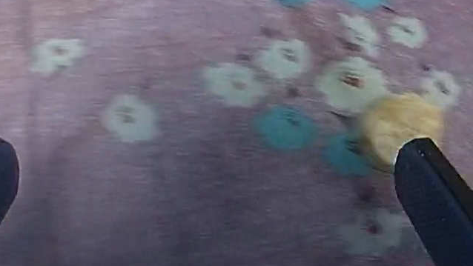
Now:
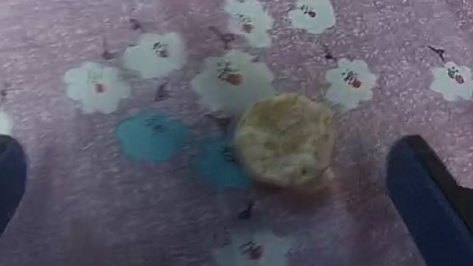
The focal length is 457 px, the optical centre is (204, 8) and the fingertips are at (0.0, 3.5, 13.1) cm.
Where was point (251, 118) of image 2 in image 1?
[379, 113]
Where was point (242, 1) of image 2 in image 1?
[352, 17]
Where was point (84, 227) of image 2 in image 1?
[231, 208]
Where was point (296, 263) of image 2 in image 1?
[408, 237]
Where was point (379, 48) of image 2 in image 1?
[461, 63]
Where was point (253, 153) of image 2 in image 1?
[381, 142]
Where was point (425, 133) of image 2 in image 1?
out of view
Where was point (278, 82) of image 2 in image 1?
[388, 86]
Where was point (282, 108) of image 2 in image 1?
[404, 105]
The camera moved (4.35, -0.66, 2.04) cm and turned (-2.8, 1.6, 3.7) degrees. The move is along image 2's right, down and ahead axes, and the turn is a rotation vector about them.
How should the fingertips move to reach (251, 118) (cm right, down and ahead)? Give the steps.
Same point in image 1: (379, 113)
Lens distortion: too large to triangulate
Estimated depth ≈ 12.8 cm
Right of the camera = (x - centre x) · depth / focal length = (251 - 204) · 12.8 / 457 = 1.3 cm
Down from the camera = (y - centre y) · depth / focal length = (118 - 8) · 12.8 / 457 = 3.1 cm
Offset = (right, down, depth) - fingertips = (1.3, 3.1, 12.8) - (0.0, 3.5, 13.1) = (1.3, -0.4, -0.3) cm
Would closing now pinch that exact spot? yes
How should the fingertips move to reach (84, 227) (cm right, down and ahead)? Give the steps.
Same point in image 1: (231, 208)
Lens distortion: too large to triangulate
Estimated depth ≈ 11.8 cm
Right of the camera ≈ -3.5 cm
Down from the camera ≈ 6.3 cm
Offset = (right, down, depth) - fingertips = (-3.5, 6.3, 11.8) - (0.0, 3.5, 13.1) = (-3.5, 2.8, -1.3) cm
Would closing now pinch that exact spot? no
